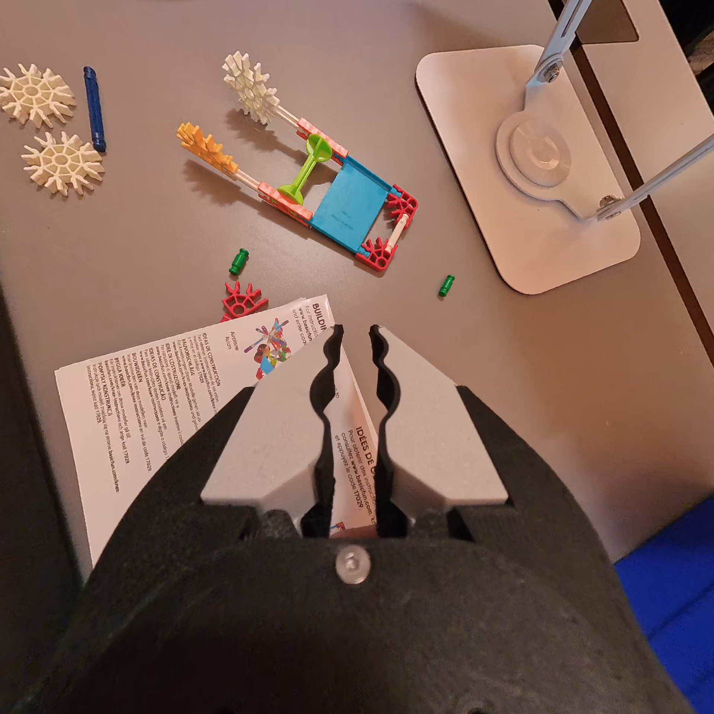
Operator: Give me the depth of the surface at (228, 317). Use cm.
Robot: 19.0 cm
Operator: What's the depth to the surface at (341, 176), in cm?
Robot: 21.4 cm
Operator: Need to know if the surface at (105, 16) is further from the camera than the surface at (676, 302).
Robot: no
